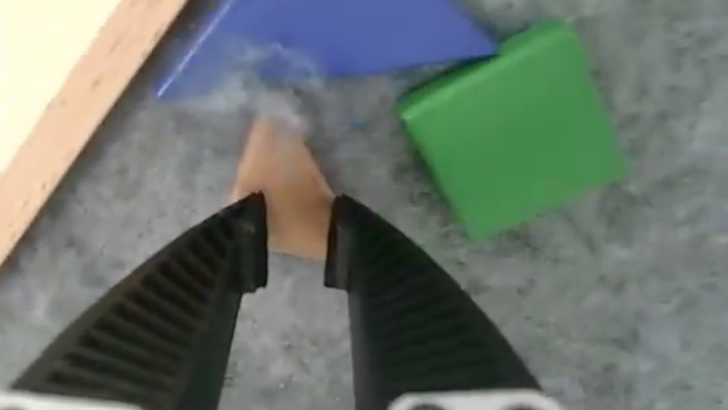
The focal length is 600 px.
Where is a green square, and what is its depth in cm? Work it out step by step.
Location: (514, 127)
Opposite edges: (428, 171), (596, 91)
Span in pixels = √((596 - 428)² + (171 - 91)²) = 186 px
Physical span ≈ 3.4 cm
Distance = focal length × physical span / span in pixels = 600 × 3.4 / 186 = 11.0 cm
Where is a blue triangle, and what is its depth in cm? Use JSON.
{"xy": [335, 12], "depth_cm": 10.5}
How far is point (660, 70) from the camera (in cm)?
12.2
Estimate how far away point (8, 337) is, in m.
0.132
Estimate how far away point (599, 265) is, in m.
0.137
